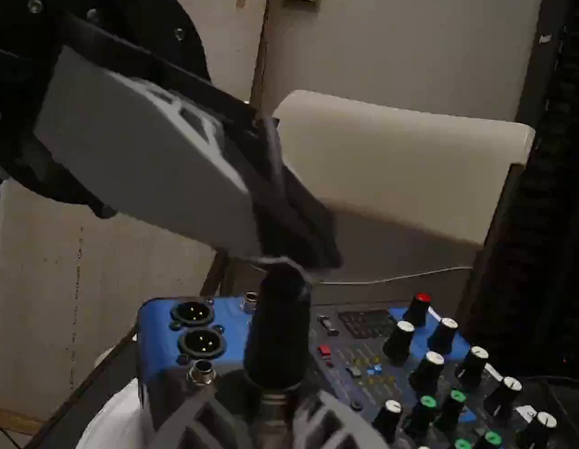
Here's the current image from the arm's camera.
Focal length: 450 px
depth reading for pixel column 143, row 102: 9 cm
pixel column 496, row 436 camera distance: 17 cm
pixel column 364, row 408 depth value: 20 cm
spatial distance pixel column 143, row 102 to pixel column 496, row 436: 18 cm
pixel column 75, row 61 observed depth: 10 cm
